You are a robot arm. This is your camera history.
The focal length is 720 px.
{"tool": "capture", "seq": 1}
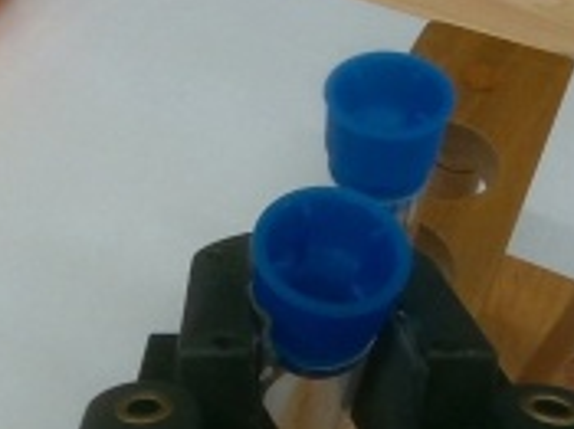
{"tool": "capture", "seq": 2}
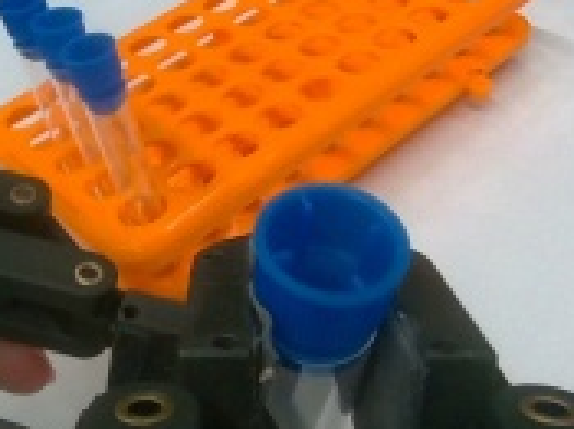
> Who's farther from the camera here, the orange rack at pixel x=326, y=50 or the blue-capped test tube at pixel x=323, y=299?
the orange rack
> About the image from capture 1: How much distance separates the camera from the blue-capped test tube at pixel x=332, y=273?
0.084 metres
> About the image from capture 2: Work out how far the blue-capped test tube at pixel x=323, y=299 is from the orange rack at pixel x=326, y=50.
0.253 metres
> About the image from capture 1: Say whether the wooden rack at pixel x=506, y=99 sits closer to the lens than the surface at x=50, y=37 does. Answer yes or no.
yes
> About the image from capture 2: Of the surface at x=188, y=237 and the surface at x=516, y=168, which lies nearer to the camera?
the surface at x=188, y=237
